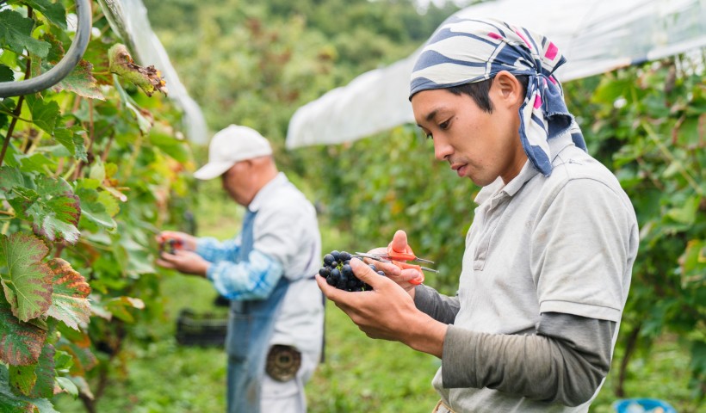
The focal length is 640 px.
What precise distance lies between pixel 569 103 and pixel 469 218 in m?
1.61

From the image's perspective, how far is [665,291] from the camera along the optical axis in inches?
138

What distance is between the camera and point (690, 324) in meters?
3.25

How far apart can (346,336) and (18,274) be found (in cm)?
563

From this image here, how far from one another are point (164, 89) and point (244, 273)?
63.0 inches

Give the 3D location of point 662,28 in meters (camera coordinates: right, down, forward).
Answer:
(1.21, -0.69, 2.50)

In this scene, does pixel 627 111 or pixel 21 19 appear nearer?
pixel 21 19

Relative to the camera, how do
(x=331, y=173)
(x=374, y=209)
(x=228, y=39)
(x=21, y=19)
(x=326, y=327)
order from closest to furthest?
(x=21, y=19)
(x=326, y=327)
(x=374, y=209)
(x=331, y=173)
(x=228, y=39)

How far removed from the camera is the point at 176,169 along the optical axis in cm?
396

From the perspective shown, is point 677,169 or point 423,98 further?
point 677,169

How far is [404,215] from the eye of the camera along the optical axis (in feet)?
22.9

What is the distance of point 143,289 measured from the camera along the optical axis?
11.9 feet

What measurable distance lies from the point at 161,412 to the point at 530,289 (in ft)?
11.9

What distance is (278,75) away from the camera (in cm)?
2241

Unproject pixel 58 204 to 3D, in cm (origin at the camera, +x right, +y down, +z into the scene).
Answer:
(-53, 0, 114)

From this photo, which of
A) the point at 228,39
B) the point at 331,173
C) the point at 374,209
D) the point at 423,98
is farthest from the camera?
the point at 228,39

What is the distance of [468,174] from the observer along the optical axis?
1355 millimetres

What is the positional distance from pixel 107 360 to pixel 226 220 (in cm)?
1222

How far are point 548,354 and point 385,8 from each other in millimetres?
39982

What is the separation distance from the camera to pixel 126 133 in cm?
209

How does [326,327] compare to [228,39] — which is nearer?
[326,327]

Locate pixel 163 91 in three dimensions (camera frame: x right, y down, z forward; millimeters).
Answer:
(-380, -230, 1279)

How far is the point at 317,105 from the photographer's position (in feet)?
32.5
